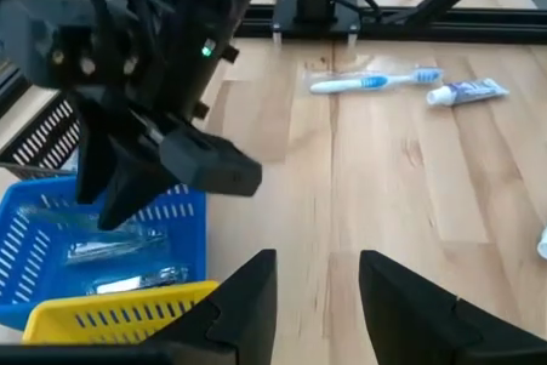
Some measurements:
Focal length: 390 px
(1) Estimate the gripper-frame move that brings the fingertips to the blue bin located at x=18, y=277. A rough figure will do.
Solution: Left: 205 millimeters; down: 93 millimeters; forward: 152 millimeters
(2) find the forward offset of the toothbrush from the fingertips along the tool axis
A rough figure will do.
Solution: 406 millimeters
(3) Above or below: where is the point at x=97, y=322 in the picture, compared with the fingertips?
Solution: Below
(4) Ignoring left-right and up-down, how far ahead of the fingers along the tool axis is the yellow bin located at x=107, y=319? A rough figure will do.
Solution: 108 millimeters
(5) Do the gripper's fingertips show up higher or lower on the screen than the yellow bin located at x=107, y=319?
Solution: Higher
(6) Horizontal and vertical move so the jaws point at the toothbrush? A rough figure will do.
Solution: Right: 160 millimeters; up: 38 millimeters
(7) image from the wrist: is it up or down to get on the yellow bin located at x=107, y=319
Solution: Down
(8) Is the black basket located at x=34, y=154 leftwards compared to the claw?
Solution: Yes
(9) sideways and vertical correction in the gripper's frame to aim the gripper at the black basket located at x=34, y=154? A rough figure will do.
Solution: Left: 243 millimeters; down: 26 millimeters
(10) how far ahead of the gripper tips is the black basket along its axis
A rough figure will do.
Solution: 257 millimeters
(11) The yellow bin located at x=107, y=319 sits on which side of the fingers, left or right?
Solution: Left
